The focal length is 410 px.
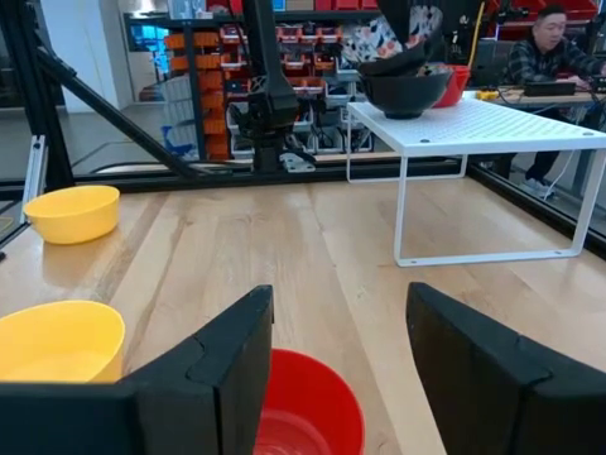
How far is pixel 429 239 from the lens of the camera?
0.52m

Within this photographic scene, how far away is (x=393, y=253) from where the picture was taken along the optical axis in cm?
48.9

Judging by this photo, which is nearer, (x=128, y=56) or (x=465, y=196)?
(x=465, y=196)

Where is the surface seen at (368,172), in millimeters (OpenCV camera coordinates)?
(118, -99, 749)

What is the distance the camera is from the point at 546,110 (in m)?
2.27

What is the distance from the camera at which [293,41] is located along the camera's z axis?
215.2 cm

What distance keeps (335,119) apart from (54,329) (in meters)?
2.20

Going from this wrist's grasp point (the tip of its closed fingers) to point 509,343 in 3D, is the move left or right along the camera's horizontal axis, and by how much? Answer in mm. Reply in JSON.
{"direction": "right", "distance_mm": 27}

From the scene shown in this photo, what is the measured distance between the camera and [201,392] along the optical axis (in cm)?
5.4

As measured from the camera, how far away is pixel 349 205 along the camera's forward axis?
0.64 m

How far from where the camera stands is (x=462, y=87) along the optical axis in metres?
0.65

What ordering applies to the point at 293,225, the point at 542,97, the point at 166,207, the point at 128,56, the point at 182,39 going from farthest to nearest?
the point at 128,56 > the point at 182,39 > the point at 542,97 > the point at 166,207 > the point at 293,225

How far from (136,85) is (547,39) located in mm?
4060

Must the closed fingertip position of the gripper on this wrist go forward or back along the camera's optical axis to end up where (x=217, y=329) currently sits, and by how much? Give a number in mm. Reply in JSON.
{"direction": "back", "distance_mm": 32}

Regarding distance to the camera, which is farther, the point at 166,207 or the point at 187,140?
the point at 187,140

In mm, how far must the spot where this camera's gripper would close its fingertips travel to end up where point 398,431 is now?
199

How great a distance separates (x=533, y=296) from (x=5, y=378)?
0.46m

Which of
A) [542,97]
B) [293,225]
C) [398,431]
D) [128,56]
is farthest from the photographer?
[128,56]

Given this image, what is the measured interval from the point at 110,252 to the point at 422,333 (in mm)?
496

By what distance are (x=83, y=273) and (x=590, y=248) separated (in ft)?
1.92

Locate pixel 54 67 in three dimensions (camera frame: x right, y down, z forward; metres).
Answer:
(-0.389, -0.250, 0.636)

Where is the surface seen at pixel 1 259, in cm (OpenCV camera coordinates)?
(-37.1, 4.0, 49.7)

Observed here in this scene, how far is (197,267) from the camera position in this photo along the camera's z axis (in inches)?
18.53

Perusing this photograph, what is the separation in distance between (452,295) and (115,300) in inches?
13.30

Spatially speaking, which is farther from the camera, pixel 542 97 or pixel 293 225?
pixel 542 97

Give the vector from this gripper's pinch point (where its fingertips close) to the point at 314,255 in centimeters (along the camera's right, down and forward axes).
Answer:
(0.5, 1.4, 38.1)

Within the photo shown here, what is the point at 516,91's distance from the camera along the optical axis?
2319mm
